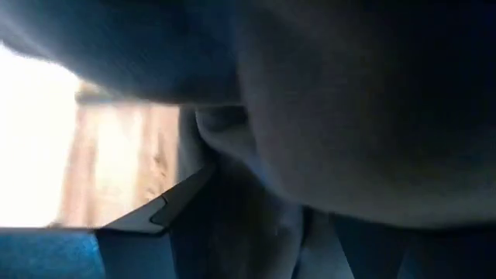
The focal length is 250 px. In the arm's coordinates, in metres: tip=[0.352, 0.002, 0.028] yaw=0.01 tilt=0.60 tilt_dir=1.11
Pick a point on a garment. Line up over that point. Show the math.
Garment: at (333, 90)
Spot straight below the gripper: (271, 182)
Offset right in the picture ~ -0.013 m (measured parallel to the ground, though from here the point appears right of the landing spot)
Offset up in the picture ~ 0.018 m
Picture right, in the arm's axes = (cos(yaw), sin(yaw)) = (cos(0.01), sin(0.01)) = (1.000, 0.010)
Picture up, in the arm's axes = (-sin(yaw), cos(yaw)) = (-0.010, 1.000)
Move = offset right * picture right + offset up * picture up = -0.013 * (1.000, 0.010) + 0.018 * (-0.010, 1.000) = (-0.013, 0.018) m
Goal = tip + move = (0.352, 0.002) + (-0.013, 0.018) = (0.339, 0.020) m
Length of the move = sqrt((-0.013)**2 + 0.018**2) = 0.022 m
Lined up already (within 0.02 m)? 0.022 >= 0.02, so no
